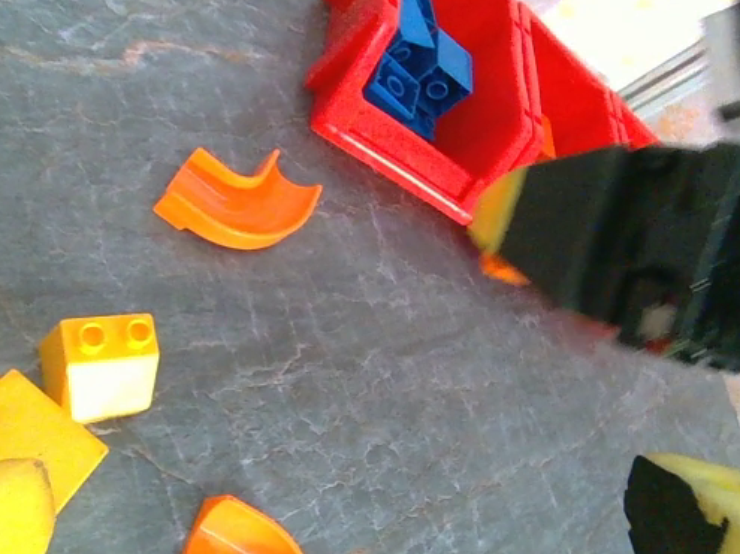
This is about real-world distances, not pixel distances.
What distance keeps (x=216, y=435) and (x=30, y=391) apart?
85 millimetres

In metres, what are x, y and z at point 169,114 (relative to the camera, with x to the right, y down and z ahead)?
(-0.098, -0.080, 0.280)

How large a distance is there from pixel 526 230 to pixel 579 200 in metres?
0.021

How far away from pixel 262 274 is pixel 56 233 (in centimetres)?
9.5

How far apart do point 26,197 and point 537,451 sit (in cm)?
32.2

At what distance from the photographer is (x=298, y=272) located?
0.982ft

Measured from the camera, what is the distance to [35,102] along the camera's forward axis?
0.234 metres

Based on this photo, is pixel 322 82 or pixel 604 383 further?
pixel 604 383

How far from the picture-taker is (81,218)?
23.0cm

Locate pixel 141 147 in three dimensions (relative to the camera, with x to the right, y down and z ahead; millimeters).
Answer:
(-105, -60, 262)

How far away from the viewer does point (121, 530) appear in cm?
20.0

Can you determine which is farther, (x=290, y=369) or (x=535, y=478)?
(x=535, y=478)

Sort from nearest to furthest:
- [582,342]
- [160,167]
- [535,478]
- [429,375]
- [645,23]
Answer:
[160,167]
[429,375]
[535,478]
[582,342]
[645,23]

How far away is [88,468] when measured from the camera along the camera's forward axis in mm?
172

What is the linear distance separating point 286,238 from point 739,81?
0.199 m

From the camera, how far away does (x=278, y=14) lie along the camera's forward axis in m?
0.367

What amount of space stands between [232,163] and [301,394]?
0.121m

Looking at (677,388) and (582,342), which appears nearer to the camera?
(582,342)

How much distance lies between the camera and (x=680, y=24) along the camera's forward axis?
2.431 feet

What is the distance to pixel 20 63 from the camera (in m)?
0.236

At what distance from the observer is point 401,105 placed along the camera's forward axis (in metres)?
0.338

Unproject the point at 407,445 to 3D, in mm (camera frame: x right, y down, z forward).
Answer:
(19, 87, 307)

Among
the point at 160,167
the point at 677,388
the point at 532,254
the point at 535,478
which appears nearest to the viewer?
the point at 532,254
